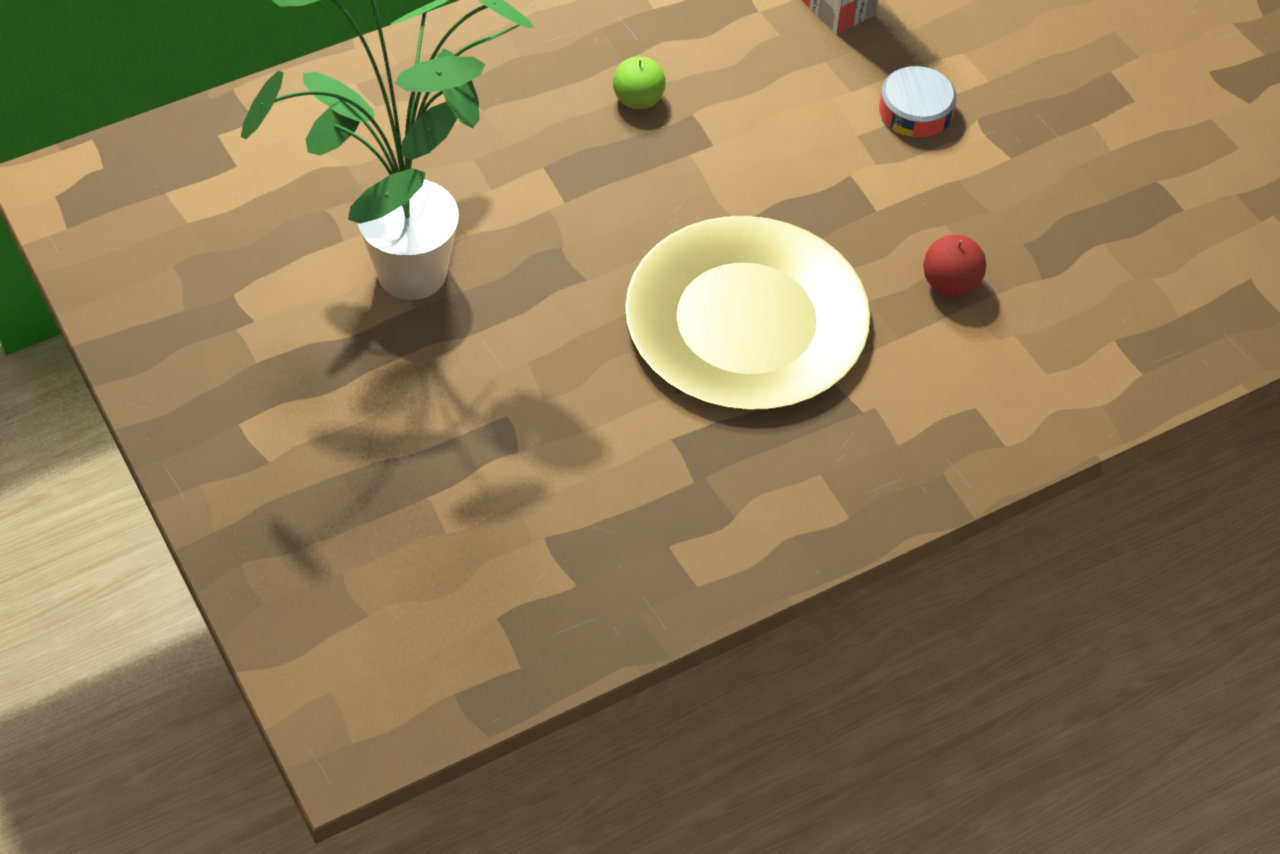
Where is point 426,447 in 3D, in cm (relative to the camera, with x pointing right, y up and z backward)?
(-21.7, -2.1, -230.6)

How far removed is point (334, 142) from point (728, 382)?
471 millimetres

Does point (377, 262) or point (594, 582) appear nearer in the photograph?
point (594, 582)

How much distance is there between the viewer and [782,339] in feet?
7.856

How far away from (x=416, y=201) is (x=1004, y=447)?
66.1 cm

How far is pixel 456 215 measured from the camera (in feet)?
7.745

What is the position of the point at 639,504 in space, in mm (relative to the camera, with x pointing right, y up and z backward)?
(-1, -78, -2274)

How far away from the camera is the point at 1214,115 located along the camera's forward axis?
2.606 meters

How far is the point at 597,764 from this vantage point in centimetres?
284.5

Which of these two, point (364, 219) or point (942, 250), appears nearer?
point (364, 219)

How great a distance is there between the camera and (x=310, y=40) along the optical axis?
3.009 meters

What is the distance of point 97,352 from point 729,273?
67.2cm

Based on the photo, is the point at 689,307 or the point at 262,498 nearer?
the point at 262,498

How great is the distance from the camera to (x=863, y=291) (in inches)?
95.20

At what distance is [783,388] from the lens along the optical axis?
2347 mm

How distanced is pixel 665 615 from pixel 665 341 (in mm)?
326

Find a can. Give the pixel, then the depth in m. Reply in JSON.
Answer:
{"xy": [917, 101], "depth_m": 2.555}

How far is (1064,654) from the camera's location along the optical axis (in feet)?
9.704
